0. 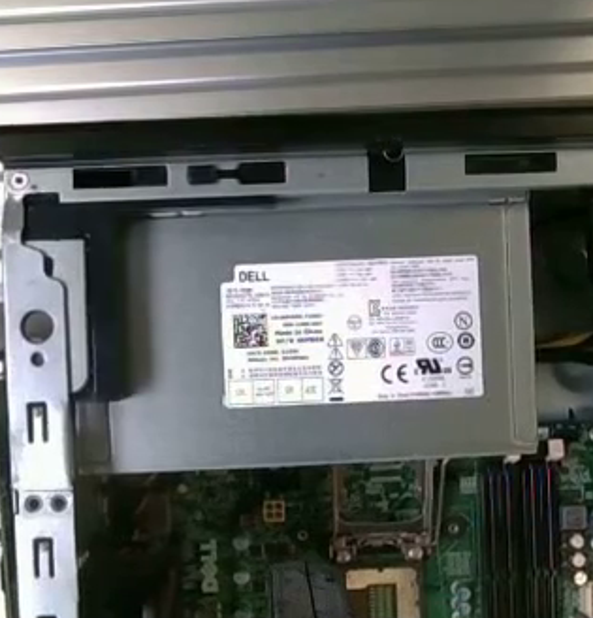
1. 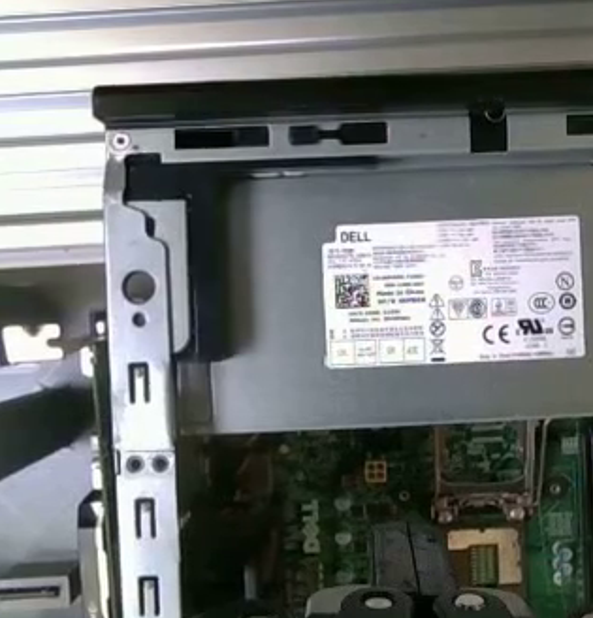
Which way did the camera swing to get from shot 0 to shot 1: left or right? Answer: left
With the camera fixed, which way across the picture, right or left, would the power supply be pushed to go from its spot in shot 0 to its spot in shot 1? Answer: right
